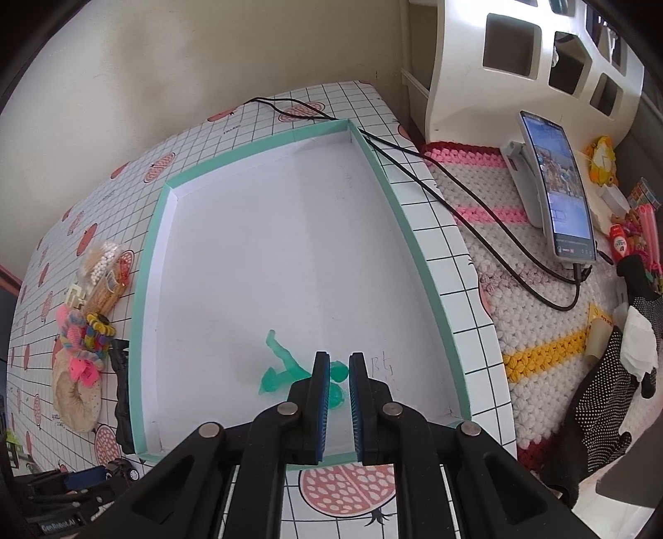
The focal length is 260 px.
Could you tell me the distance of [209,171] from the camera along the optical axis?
0.244m

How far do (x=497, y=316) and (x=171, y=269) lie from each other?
0.288 meters

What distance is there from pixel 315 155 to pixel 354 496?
303 millimetres

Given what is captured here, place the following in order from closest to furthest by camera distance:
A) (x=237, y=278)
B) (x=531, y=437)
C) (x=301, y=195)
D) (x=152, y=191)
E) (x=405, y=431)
(x=405, y=431), (x=531, y=437), (x=237, y=278), (x=301, y=195), (x=152, y=191)

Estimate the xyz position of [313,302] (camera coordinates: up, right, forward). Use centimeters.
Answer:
(-0.8, -1.6, 18.0)

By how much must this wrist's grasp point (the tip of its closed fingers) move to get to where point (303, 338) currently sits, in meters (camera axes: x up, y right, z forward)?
(0.004, -0.024, 0.041)

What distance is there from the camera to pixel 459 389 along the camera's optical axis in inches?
4.86

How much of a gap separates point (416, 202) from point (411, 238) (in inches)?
2.61

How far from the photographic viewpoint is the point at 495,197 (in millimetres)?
210

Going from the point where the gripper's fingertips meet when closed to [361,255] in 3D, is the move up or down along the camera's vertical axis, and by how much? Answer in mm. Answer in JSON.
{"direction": "up", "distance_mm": 63}

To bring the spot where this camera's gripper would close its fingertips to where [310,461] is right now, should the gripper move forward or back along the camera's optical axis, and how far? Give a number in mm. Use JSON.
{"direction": "back", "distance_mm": 65}

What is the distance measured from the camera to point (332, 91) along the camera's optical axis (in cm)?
33.1

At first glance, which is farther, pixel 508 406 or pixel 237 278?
pixel 237 278

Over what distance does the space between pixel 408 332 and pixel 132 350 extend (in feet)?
0.698

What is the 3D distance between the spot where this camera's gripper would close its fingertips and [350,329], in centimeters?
4.1

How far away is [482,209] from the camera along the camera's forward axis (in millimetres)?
203

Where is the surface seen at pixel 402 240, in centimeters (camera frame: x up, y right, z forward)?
(3.7, 4.8, 18.1)

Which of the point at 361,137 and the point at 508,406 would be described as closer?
the point at 508,406

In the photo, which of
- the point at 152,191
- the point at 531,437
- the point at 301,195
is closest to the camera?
the point at 531,437

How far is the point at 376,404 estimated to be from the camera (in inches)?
3.19

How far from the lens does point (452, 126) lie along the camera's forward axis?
0.213 meters

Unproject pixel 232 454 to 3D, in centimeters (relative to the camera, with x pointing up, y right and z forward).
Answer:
(-5.0, -3.1, 6.1)

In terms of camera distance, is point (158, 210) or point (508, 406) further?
point (158, 210)

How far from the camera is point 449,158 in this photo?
22.7 cm

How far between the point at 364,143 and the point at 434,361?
19.7cm

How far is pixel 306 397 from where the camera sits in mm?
86

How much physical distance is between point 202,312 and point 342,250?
0.124 meters
